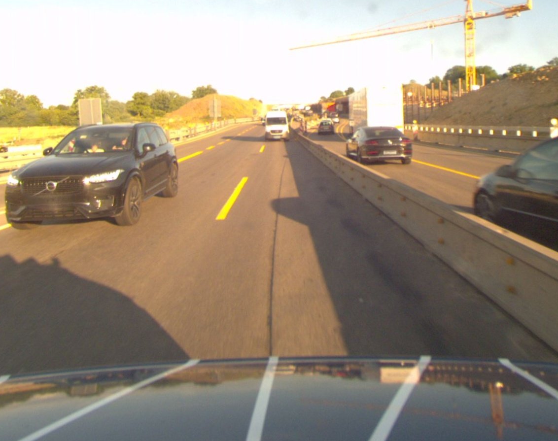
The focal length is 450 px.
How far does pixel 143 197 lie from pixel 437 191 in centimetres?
672

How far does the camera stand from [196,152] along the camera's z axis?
89.9ft

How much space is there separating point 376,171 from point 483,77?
132 feet

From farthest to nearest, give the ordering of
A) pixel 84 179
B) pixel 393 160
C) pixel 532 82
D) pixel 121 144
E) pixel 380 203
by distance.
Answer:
pixel 532 82
pixel 393 160
pixel 121 144
pixel 380 203
pixel 84 179

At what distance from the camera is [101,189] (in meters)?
6.85

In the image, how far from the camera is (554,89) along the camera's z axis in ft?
96.9

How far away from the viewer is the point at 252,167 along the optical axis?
697 inches

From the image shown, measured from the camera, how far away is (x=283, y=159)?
2016cm

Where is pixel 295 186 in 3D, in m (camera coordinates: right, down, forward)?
(0.42, -0.98, 12.33)

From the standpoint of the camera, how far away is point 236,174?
15.7 metres

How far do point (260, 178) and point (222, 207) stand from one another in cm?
496

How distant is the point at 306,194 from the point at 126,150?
431cm

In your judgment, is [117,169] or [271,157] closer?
[117,169]

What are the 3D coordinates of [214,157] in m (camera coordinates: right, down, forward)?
(-3.34, -3.25, 22.97)

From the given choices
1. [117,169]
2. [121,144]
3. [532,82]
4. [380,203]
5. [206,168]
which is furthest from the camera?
[532,82]

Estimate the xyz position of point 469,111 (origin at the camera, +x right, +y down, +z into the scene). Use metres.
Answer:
(16.77, -9.66, 38.74)

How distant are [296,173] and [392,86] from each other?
17.4 meters

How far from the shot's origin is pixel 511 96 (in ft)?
112

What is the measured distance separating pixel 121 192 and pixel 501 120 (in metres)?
30.4

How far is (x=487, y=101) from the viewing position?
3711 cm

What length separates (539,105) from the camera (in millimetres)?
28780

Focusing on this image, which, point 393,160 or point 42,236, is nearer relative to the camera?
point 42,236

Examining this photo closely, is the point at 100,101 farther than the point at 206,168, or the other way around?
the point at 100,101
